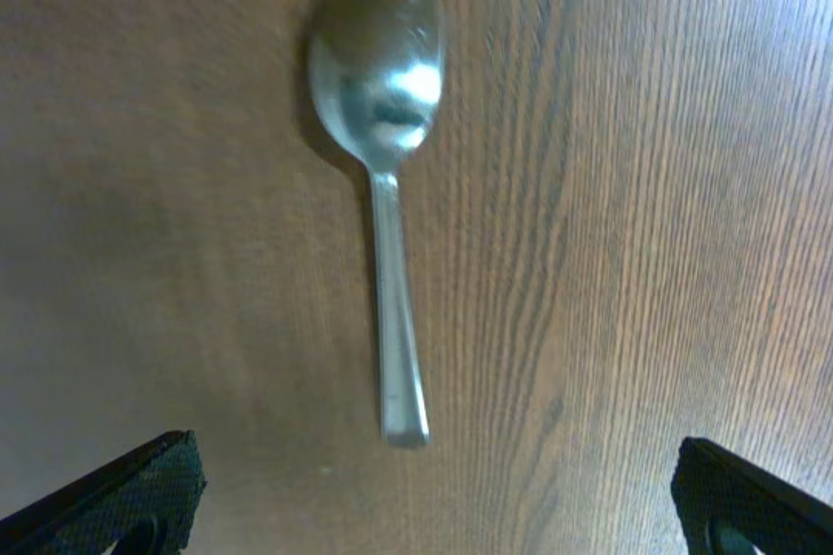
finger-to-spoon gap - 129 millimetres
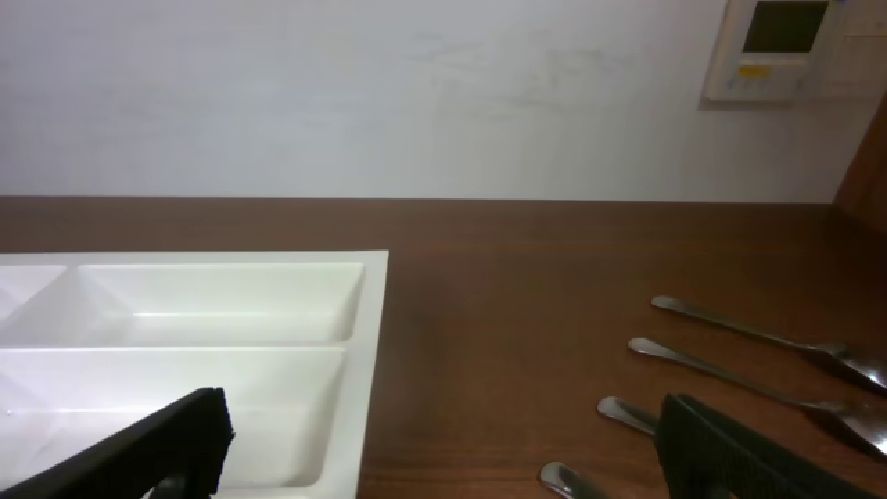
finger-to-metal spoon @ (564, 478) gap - 206 millimetres
